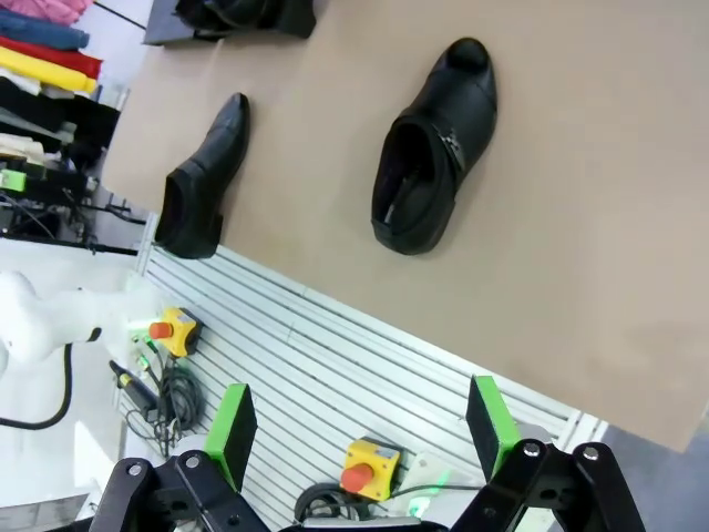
The spot at pixel 553,407 is how far from the camera in cm? -> 49.6 cm
the depth at the spot at pixel 64,259 in cm? -> 92.7 cm
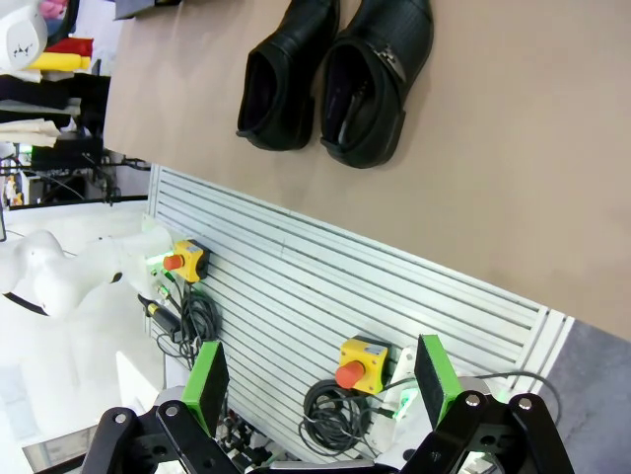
The spot at pixel 449,195 is how far from the camera in cm? -> 38.3 cm
the depth at the spot at pixel 468,351 in cm? -> 52.0 cm
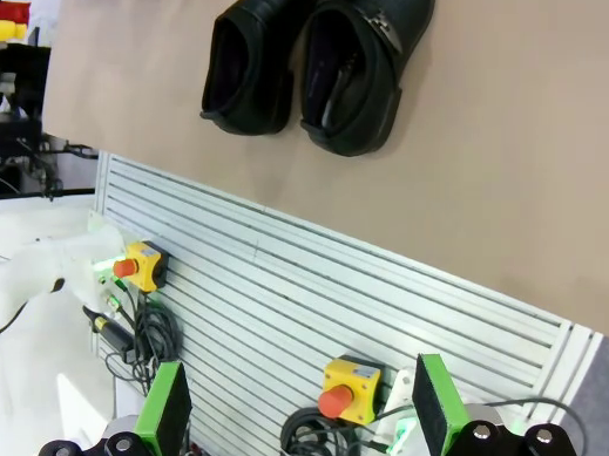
The spot at pixel 135,47 is how far from the camera in cm? -> 62.9 cm
the depth at the spot at pixel 146,230 in cm? -> 87.0 cm
